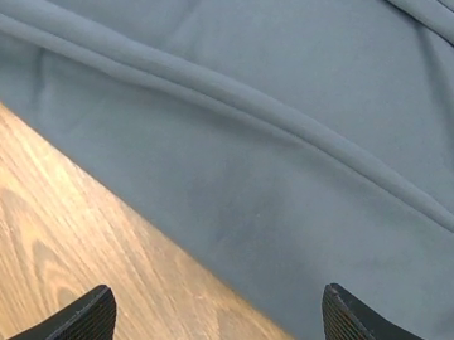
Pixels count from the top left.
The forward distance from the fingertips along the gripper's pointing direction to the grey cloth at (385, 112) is 12.6 centimeters.
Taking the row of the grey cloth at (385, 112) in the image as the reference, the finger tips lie below it.
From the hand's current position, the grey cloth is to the right.
